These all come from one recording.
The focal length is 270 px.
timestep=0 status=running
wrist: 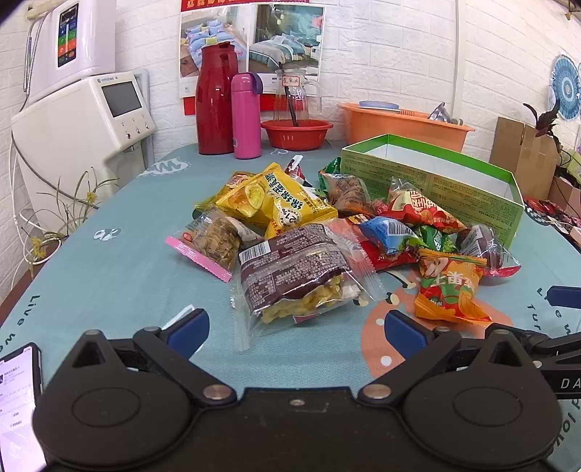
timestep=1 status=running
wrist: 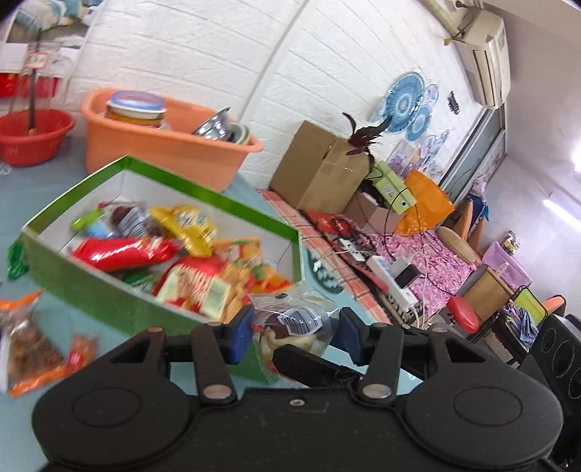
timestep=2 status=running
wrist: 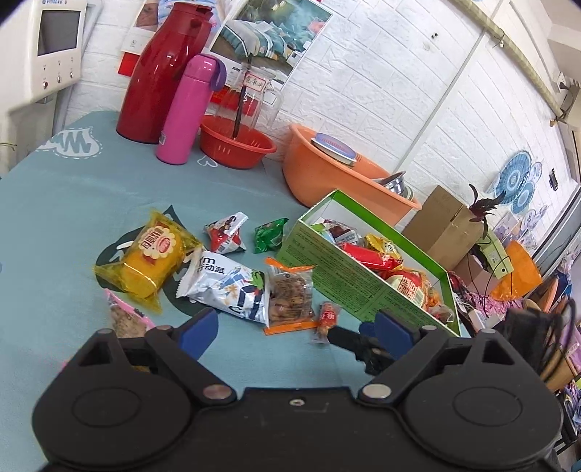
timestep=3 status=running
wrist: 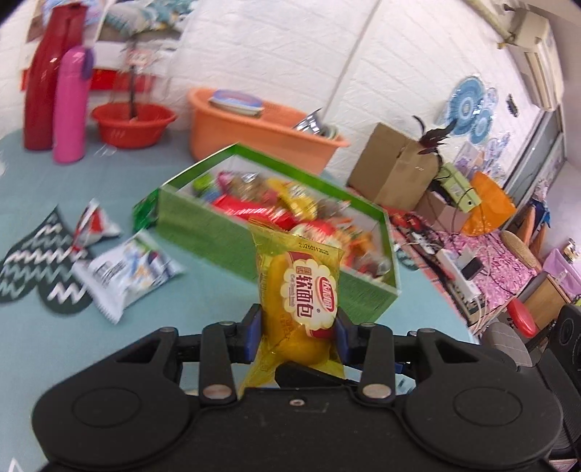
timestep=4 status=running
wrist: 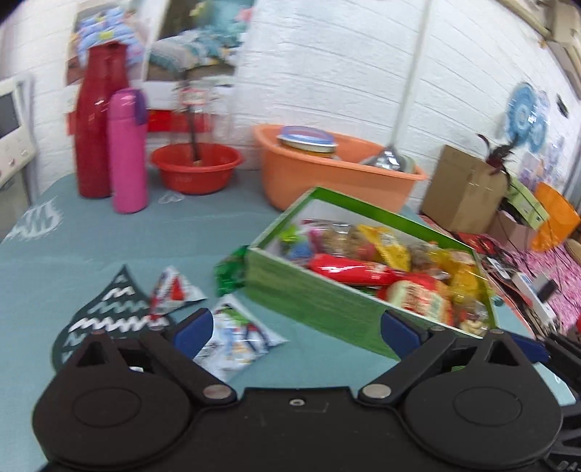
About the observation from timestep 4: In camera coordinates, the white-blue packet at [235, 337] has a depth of 209 mm.
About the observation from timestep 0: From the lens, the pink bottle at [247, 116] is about 520 mm away.
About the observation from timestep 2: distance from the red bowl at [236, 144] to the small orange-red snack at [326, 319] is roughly 350 mm
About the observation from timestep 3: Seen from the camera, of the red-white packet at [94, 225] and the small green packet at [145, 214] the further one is the small green packet.
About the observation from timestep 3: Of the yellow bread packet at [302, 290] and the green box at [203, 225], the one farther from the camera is the green box.
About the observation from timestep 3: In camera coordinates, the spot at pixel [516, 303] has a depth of 1257 mm.
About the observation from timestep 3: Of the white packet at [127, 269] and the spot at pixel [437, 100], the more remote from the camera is the spot at pixel [437, 100].
